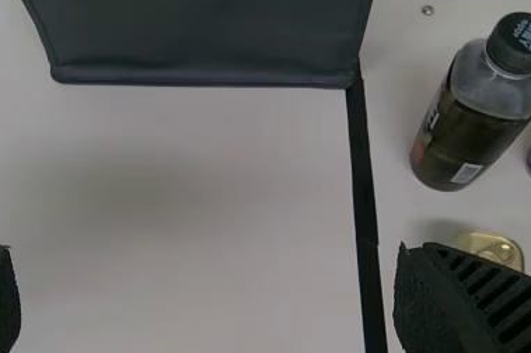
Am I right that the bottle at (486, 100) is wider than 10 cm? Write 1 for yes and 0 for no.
0
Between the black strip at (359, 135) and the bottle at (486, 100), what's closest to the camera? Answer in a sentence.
The bottle is the nearer one.
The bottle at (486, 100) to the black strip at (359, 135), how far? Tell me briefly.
Looks like 15.0 cm.
